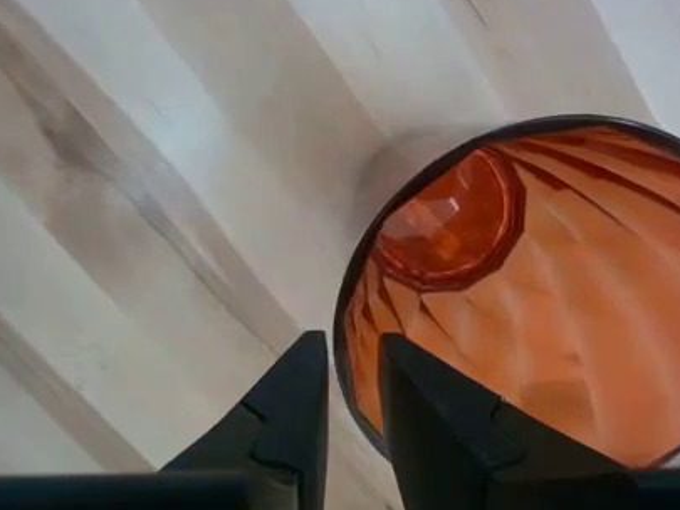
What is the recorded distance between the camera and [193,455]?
0.194ft

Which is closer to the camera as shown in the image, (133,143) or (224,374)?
(133,143)

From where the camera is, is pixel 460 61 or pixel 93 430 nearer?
pixel 460 61

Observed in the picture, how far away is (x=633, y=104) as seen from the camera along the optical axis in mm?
215

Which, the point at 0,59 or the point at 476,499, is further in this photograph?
the point at 0,59

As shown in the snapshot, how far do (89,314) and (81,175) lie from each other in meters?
0.060

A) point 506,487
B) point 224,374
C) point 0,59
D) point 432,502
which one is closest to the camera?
point 506,487

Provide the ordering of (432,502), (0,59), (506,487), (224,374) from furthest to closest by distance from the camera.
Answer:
(224,374), (0,59), (432,502), (506,487)

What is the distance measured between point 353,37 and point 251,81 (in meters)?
0.041

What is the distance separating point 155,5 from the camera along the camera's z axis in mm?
196

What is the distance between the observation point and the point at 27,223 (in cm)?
21.6

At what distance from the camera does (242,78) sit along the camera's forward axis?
0.205m

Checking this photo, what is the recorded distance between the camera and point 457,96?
0.693 ft

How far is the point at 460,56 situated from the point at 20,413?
0.803 ft

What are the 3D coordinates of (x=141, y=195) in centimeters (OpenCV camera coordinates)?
(-8.0, -2.4, 21.6)

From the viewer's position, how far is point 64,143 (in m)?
0.208

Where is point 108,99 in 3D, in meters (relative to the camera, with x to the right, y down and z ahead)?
(-0.089, -0.059, 0.204)

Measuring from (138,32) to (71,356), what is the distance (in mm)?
140

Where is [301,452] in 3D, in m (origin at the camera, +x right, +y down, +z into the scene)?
(-0.004, 0.022, 0.061)

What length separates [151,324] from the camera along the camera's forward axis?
0.233m

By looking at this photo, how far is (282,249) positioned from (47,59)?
0.114m

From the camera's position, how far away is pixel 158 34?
199 millimetres

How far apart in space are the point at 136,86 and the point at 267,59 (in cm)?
5.1
